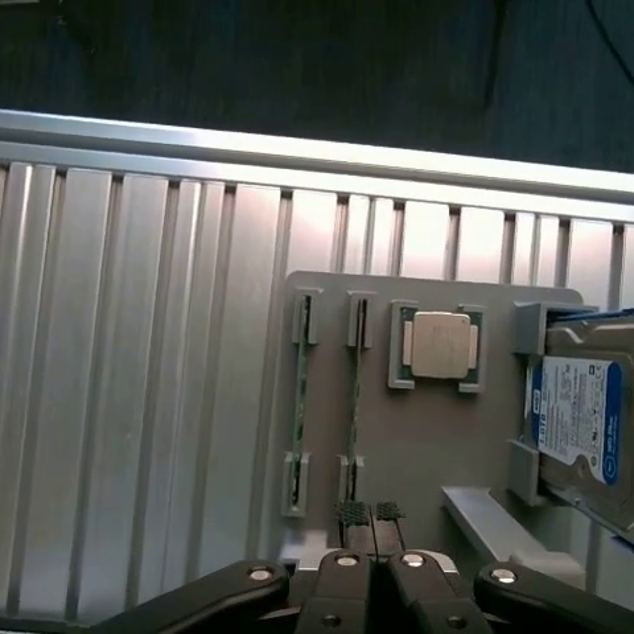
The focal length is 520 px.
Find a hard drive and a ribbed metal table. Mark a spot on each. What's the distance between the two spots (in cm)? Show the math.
Hard drive: pixel (595, 423), depth: about 26.1 cm
Ribbed metal table: pixel (79, 396), depth: about 35.5 cm
Gap across the image: about 30.8 cm
Depth gap = 35.5 - 26.1 = 9.4 cm
Distance = sqrt(gap across the image^2 + depth gap^2) = sqrt(30.8^2 + 9.4^2) = 32.2 cm
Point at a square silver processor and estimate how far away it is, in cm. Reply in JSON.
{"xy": [439, 346], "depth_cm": 34.4}
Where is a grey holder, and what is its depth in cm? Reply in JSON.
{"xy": [502, 317], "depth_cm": 36.1}
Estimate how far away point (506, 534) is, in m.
0.275
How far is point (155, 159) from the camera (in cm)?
36.3
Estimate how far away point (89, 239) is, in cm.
35.9
